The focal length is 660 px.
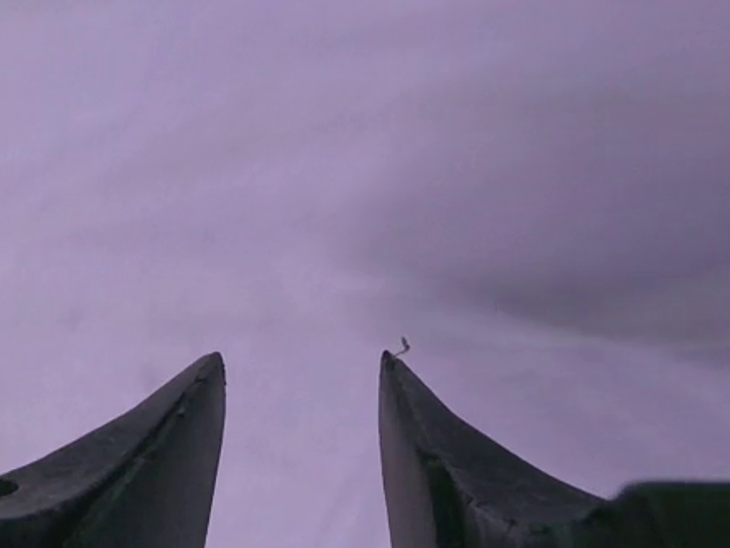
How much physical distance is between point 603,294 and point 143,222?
14.0 centimetres

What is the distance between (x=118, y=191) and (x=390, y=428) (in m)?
0.140

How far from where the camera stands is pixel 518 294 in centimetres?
17.7

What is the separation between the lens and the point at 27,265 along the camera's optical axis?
9.21 inches

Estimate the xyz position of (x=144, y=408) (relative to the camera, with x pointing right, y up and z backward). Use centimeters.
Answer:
(-3.7, -2.2, -10.8)

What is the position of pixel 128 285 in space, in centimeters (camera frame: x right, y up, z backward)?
(-8.2, -0.4, -22.2)

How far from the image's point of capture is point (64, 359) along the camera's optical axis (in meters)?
0.246

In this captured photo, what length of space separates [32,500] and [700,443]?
0.539 ft

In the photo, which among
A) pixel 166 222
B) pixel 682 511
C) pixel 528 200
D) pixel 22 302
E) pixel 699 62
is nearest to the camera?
pixel 682 511

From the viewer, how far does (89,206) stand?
0.707ft

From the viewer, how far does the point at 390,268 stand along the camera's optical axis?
18.7 cm

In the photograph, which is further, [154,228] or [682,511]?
[154,228]

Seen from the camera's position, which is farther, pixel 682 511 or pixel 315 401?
pixel 315 401

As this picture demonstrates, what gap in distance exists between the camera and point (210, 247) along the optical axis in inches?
8.06

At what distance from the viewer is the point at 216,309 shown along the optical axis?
21.3 centimetres

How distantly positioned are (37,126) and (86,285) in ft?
0.185

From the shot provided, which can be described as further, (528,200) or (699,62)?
(528,200)

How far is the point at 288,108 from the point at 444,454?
0.391 feet

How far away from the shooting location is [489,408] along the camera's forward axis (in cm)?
19.2

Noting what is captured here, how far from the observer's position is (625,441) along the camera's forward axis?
182 millimetres

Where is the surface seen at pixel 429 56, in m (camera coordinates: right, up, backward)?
(0.016, 0.053, -0.163)

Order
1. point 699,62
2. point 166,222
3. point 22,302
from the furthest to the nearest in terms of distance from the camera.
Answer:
point 22,302 → point 166,222 → point 699,62

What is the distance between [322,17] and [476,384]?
0.108 metres
